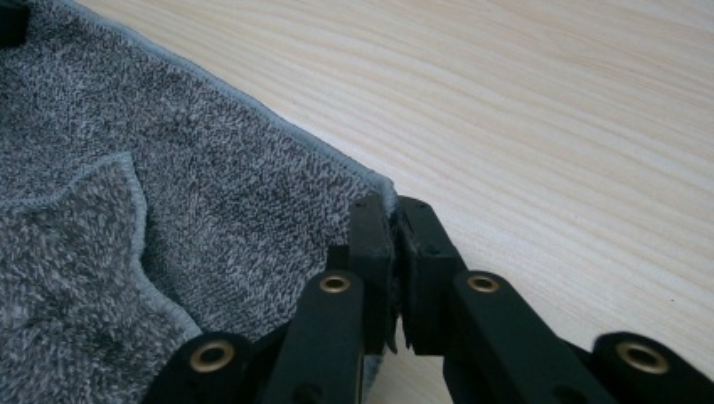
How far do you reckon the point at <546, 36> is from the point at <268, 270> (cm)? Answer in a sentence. The actual distance between the point at <546, 36> and the point at <268, 270> is close to 22.3 cm.
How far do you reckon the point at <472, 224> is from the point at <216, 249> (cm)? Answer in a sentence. The actual distance between the point at <472, 224> and the point at <216, 249> is close to 11.9 cm.
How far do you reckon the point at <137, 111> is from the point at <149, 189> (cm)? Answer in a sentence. The actual distance between the point at <137, 111> and the point at <149, 189> is close to 4.4 cm.
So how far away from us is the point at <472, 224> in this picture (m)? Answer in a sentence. The point at <472, 224> lies at roughly 0.175 m from the camera.
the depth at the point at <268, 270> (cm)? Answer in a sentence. From the viewpoint of this photo, the point at <268, 270> is 15.1 cm away.
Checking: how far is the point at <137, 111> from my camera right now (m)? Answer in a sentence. The range from the camera to the point at <137, 111> is 0.194 m.
